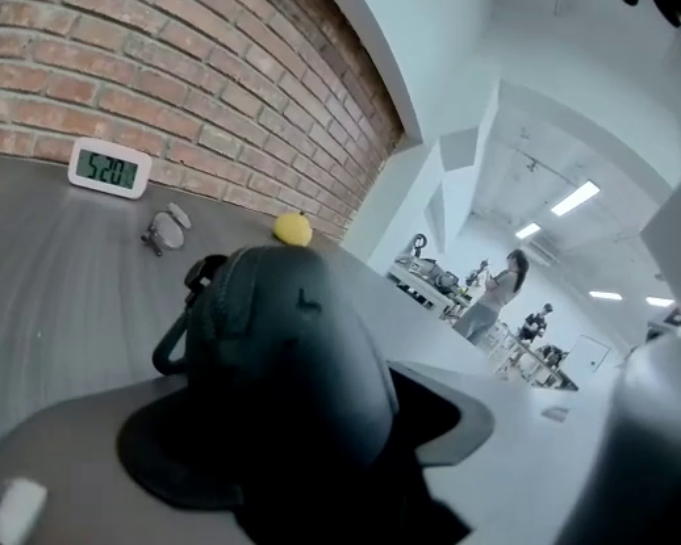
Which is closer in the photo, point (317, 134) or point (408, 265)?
point (317, 134)

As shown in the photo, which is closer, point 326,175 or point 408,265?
point 326,175

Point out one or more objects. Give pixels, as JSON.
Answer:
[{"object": "glasses case", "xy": [284, 357]}]

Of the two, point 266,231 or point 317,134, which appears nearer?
point 266,231

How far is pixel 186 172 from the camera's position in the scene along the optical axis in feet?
1.190

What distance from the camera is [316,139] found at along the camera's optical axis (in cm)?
59.6

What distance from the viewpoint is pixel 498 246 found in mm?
4457

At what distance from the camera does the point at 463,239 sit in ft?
15.877

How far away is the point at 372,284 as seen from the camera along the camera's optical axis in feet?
1.900

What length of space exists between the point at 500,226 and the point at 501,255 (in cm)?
74.2

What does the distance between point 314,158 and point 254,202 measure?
272 millimetres

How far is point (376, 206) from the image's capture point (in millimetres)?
1016

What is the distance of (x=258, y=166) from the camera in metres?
0.505

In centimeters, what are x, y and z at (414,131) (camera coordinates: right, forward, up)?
(37.5, 82.4, 67.8)

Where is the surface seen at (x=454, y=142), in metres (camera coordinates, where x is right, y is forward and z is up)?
(0.624, 0.886, 0.688)

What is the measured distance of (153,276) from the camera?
141 mm

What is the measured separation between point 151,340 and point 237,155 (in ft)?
1.700

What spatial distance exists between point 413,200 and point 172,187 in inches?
42.33
